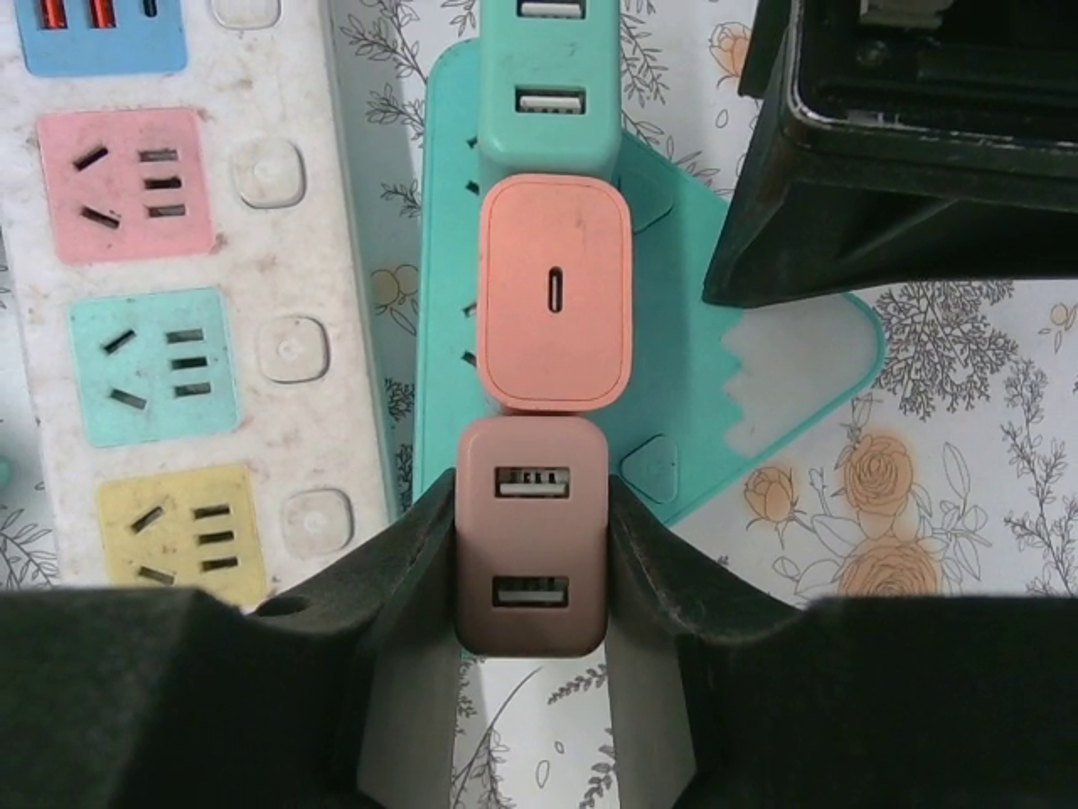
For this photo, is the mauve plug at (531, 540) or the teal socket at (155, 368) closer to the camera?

The mauve plug is closest.

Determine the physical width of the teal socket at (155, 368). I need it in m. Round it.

Around 0.03 meters, I'd say.

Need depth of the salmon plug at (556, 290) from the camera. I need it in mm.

That's 116 millimeters.

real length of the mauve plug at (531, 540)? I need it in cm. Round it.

About 4 centimeters.

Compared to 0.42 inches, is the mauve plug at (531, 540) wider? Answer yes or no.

Yes.

